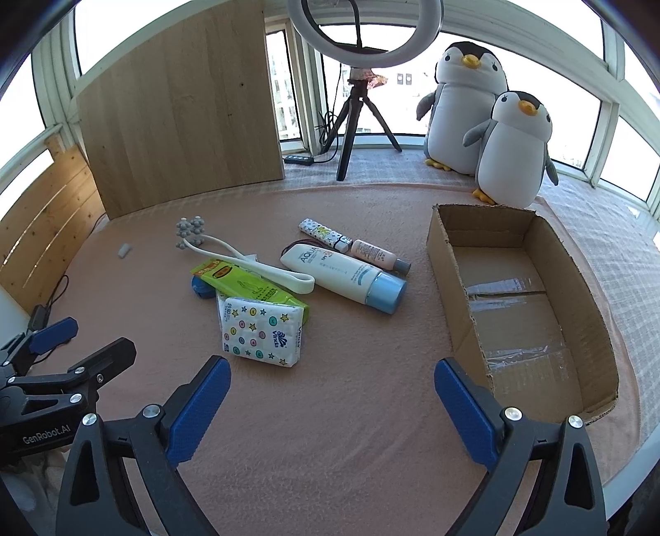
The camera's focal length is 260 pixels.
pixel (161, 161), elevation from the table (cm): 10
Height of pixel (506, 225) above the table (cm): 4
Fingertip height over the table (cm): 10
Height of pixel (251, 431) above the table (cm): 0
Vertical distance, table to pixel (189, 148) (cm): 11
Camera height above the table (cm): 23
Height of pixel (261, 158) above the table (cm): 5
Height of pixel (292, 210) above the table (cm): 0
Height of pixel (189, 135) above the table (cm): 14
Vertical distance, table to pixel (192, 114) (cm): 18
